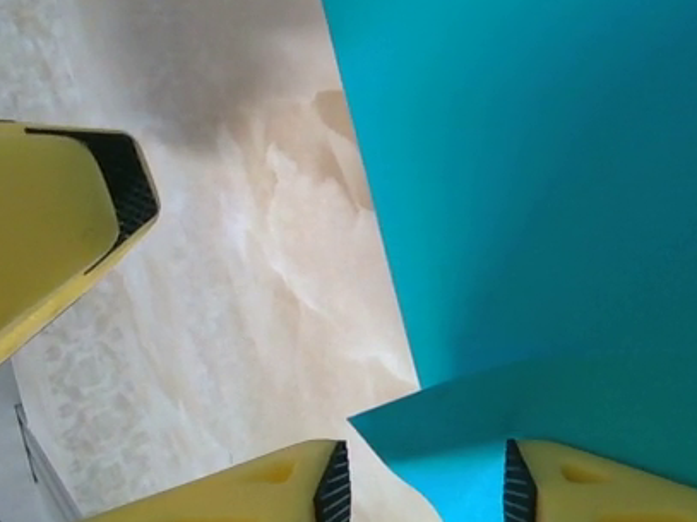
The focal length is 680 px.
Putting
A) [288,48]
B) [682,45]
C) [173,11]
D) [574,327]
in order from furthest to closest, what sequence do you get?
[173,11]
[288,48]
[574,327]
[682,45]

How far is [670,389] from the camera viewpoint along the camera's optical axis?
0.070 metres

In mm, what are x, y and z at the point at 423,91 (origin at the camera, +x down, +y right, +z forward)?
(-24, 11, 92)

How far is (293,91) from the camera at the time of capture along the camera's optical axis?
12.1cm

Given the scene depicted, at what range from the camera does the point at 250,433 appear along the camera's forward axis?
18.4 cm

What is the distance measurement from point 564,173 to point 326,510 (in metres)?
0.048

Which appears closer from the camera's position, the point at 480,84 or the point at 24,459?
the point at 480,84

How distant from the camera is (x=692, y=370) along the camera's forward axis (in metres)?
0.067

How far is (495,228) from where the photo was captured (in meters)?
0.087

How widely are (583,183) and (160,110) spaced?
5.11 inches

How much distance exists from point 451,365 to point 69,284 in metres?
0.055

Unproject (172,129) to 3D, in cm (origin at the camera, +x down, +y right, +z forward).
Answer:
(-3.3, -4.4, 17.3)

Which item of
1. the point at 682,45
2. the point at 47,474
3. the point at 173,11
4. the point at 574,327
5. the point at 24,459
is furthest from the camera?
the point at 24,459

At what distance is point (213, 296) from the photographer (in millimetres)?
180

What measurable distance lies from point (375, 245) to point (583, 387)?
0.146 feet

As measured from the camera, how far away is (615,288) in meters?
0.074

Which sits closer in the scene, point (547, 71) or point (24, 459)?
point (547, 71)

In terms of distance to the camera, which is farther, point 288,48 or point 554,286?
point 288,48

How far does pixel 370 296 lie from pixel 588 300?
4.8 centimetres

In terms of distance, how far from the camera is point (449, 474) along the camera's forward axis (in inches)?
3.88

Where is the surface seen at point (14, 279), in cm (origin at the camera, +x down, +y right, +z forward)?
(0.2, -4.0, 8.5)

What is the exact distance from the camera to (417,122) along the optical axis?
3.76 inches

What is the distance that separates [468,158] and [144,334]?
0.180 metres
